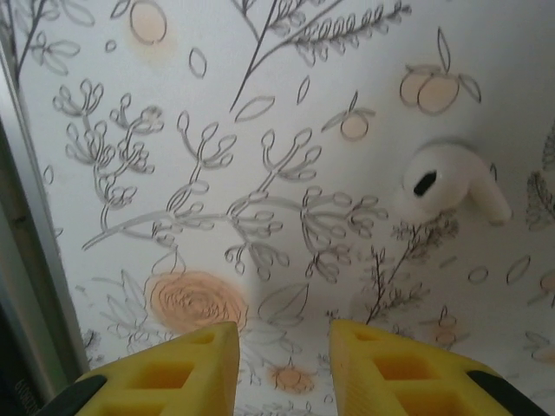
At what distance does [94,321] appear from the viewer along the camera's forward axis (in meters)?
0.14

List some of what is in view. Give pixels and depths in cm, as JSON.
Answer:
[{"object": "metal rail", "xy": [26, 261], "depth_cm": 13.7}]

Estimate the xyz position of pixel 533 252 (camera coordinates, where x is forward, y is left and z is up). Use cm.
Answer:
(10.0, -7.6, -1.3)

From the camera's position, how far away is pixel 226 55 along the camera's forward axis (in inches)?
3.14

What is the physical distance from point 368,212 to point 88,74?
84 mm

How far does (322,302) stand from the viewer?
12.1 cm

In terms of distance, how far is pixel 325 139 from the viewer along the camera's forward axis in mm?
88

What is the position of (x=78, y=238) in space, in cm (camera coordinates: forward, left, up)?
(11.7, 7.0, -1.1)

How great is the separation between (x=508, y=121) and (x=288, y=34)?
5.7 cm

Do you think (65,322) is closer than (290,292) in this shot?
No

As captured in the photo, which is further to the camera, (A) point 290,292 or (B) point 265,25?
(A) point 290,292

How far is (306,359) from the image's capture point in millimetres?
139

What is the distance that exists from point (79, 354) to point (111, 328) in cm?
5.0

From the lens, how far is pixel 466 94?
0.258 feet

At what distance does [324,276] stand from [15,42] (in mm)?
108

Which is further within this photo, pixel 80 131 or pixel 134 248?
pixel 134 248

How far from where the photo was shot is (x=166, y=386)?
0.237 ft

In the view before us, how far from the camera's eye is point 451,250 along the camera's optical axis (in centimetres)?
10.3
